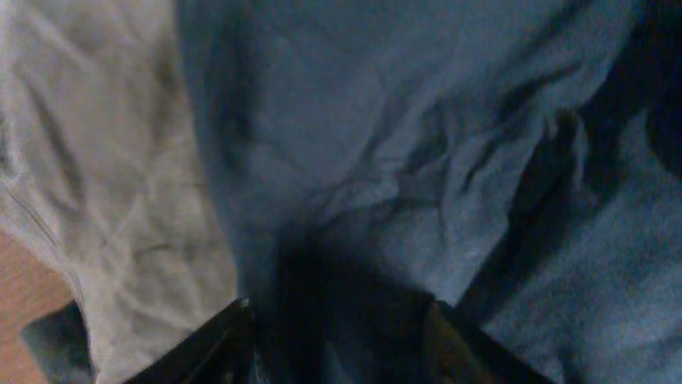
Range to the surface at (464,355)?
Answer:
Approx. 0.070 m.
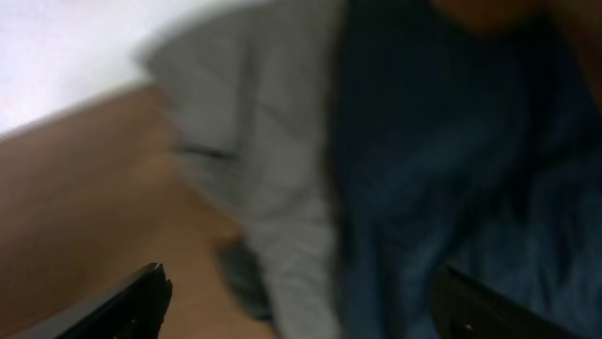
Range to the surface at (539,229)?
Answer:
Approx. 0.212 m.
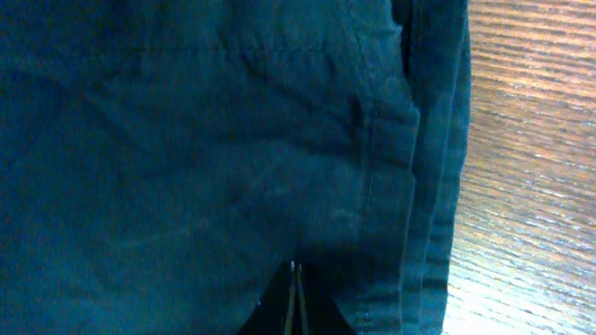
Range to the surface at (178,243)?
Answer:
Approx. 0.120 m.
